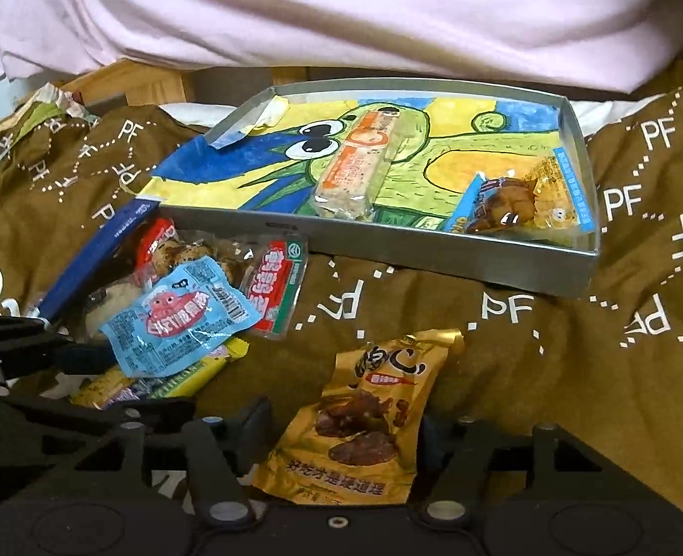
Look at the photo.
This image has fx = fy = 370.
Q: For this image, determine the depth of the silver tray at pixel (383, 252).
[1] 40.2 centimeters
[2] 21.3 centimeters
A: 2
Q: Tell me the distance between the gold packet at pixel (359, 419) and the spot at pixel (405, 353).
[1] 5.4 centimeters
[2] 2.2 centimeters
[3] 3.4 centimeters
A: 3
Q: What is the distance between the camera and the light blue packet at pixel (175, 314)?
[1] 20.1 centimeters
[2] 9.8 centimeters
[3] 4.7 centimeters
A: 1
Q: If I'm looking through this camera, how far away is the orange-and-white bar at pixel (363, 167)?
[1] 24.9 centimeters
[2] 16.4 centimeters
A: 1
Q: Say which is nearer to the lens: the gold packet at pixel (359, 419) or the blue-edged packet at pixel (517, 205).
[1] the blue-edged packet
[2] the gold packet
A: 2
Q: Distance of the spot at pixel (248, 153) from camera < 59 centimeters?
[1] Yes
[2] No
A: 1
